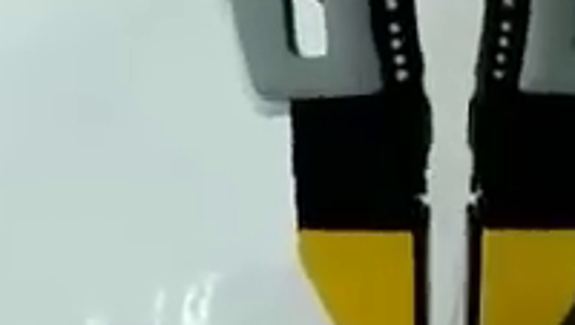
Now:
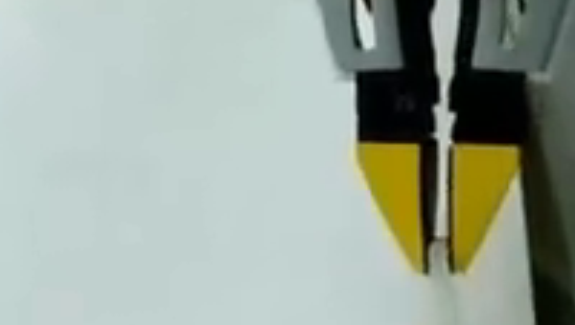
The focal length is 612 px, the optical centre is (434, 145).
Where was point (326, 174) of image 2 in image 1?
hidden
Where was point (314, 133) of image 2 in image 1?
hidden
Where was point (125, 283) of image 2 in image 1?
[113, 247]
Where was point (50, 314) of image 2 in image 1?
[35, 281]
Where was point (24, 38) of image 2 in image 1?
out of view
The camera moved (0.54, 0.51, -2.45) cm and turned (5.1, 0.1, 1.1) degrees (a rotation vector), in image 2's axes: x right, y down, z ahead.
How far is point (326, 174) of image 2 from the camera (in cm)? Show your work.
In image 1: hidden, so can't triangulate
Estimated depth ≈ 33.7 cm
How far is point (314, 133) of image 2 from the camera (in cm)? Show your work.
In image 1: hidden, so can't triangulate
Estimated depth ≈ 36.2 cm
